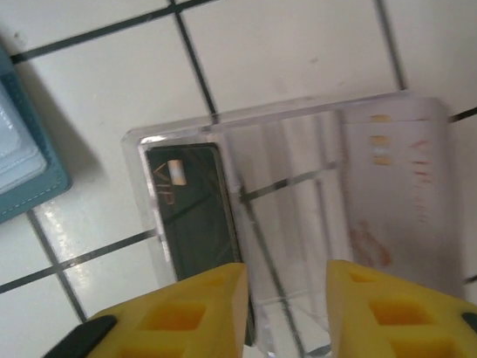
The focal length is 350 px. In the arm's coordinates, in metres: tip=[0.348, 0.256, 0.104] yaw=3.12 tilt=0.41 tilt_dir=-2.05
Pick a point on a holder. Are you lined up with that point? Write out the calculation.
Holder: pixel (22, 157)
Going straight down, the gripper lands at: (252, 201)
Gap right in the image: about -0.101 m
Gap up in the image: about 0.029 m
Image right, in the arm's axes = (cos(yaw), sin(yaw)) = (cos(3.12), sin(3.12)) = (-1.000, 0.022)
Image up, in the arm's axes = (-sin(yaw), cos(yaw)) = (-0.022, -1.000)
Move = gap right * image right + gap up * image up = -0.101 * (-1.000, 0.022) + 0.029 * (-0.022, -1.000) = (0.100, -0.031) m
New position = tip + move = (0.348, 0.256) + (0.100, -0.031) = (0.448, 0.225) m
Distance to move = sqrt(0.100^2 + (-0.031)^2) = 0.105 m
Lined up (within 0.02 m)? 0.105 >= 0.02, so no
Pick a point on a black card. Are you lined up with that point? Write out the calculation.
Black card: pixel (194, 209)
Going straight down, the gripper lands at: (252, 201)
Gap right in the image: about -0.027 m
Gap up in the image: about 0.008 m (as if seen from straight overhead; perspective puts the point's pixel below the landing spot)
Image right, in the arm's axes = (cos(yaw), sin(yaw)) = (cos(3.12), sin(3.12)) = (-1.000, 0.022)
Image up, in the arm's axes = (-sin(yaw), cos(yaw)) = (-0.022, -1.000)
Move = gap right * image right + gap up * image up = -0.027 * (-1.000, 0.022) + 0.008 * (-0.022, -1.000) = (0.027, -0.009) m
New position = tip + move = (0.348, 0.256) + (0.027, -0.009) = (0.375, 0.247) m
Distance to move = sqrt(0.027^2 + (-0.009)^2) = 0.028 m
Lined up (within 0.02 m)? 0.028 >= 0.02, so no
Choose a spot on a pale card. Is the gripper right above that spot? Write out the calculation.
Pale card: pixel (397, 192)
Going straight down, the gripper lands at: (252, 201)
Gap right in the image: about 0.049 m
Gap up in the image: about 0.015 m
Image right, in the arm's axes = (cos(yaw), sin(yaw)) = (cos(3.12), sin(3.12)) = (-1.000, 0.022)
Image up, in the arm's axes = (-sin(yaw), cos(yaw)) = (-0.022, -1.000)
Move = gap right * image right + gap up * image up = 0.049 * (-1.000, 0.022) + 0.015 * (-0.022, -1.000) = (-0.049, -0.014) m
New position = tip + move = (0.348, 0.256) + (-0.049, -0.014) = (0.299, 0.242) m
Distance to move = sqrt((-0.049)^2 + (-0.014)^2) = 0.051 m
Lined up (within 0.02 m)? 0.051 >= 0.02, so no
